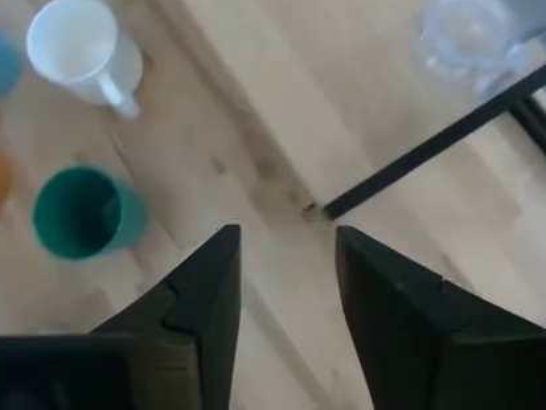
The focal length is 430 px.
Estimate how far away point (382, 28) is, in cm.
31.3
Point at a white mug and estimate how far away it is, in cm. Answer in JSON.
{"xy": [85, 57], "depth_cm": 43.6}
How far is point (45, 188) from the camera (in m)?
0.35
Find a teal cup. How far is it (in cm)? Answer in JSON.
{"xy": [91, 218], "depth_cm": 42.7}
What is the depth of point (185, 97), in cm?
46.5
